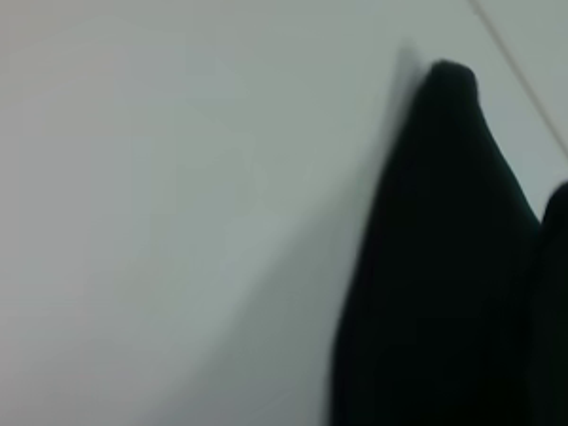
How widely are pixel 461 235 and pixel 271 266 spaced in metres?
0.074

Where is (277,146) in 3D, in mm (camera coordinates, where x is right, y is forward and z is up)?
(-1, 232, 13)

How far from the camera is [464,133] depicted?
295 mm

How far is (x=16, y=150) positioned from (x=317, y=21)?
0.108m

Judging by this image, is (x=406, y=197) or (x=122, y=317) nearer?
(x=122, y=317)

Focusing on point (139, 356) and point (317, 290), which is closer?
point (139, 356)

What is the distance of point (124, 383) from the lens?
0.573 ft

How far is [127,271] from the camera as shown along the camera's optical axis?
18.4cm

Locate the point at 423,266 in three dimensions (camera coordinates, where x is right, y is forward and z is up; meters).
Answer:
(0.031, 0.258, -0.012)

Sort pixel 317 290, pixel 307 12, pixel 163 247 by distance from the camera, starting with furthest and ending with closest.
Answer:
pixel 307 12
pixel 317 290
pixel 163 247

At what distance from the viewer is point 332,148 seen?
24.9 centimetres

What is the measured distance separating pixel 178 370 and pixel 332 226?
0.063 meters

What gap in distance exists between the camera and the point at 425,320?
0.819ft

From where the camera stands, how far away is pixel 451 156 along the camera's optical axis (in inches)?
11.28

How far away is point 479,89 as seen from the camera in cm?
32.4

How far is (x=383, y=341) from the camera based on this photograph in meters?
0.235

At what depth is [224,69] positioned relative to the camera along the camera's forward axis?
0.746 ft

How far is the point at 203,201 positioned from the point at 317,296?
33 mm

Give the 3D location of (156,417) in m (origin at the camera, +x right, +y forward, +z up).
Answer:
(-0.020, 0.178, -0.031)

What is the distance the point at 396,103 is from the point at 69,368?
0.139 meters

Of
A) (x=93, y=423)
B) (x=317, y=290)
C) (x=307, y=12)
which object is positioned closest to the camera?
(x=93, y=423)

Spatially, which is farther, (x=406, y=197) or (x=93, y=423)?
(x=406, y=197)

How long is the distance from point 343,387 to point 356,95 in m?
0.078
